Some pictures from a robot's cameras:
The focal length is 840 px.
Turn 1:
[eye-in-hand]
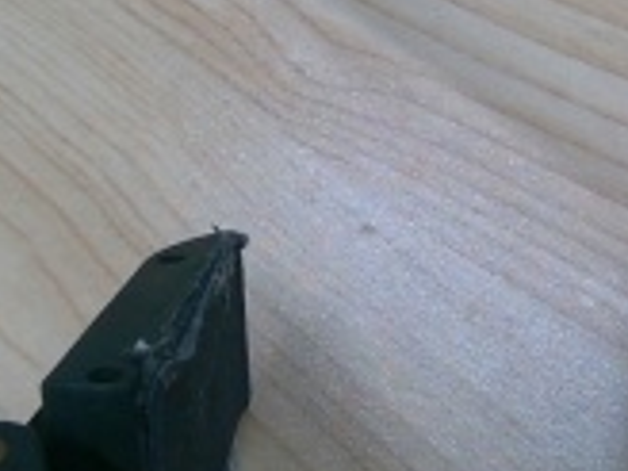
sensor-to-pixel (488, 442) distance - 4.0 inches
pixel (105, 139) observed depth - 5.2 inches
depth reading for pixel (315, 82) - 5.3 inches
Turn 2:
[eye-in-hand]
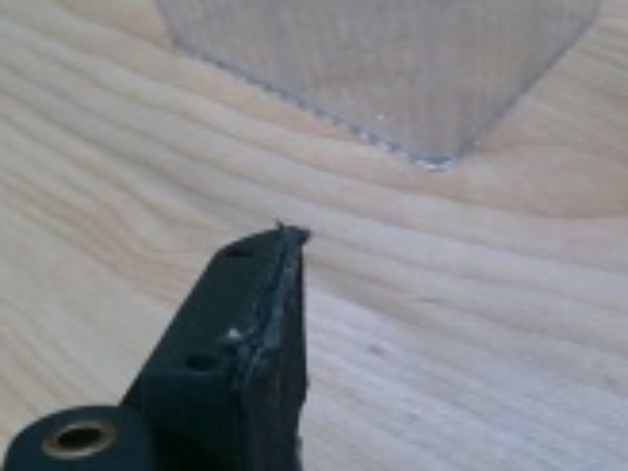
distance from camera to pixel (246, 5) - 8.1 inches
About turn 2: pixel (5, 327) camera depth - 7.6 inches
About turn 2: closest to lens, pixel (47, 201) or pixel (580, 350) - pixel (580, 350)
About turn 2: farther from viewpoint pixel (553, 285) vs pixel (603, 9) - pixel (603, 9)
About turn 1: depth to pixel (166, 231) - 4.8 inches
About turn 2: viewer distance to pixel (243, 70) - 9.0 inches
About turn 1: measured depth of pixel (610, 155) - 4.8 inches
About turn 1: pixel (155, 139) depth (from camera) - 5.1 inches
